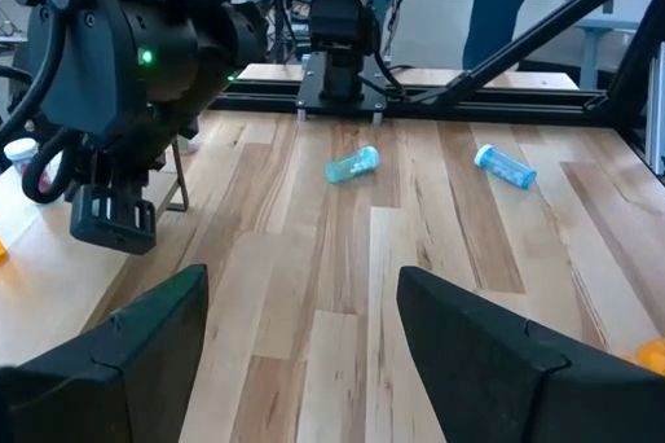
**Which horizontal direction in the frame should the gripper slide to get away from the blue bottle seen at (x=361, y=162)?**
Left

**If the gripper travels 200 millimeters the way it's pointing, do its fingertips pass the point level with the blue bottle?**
No

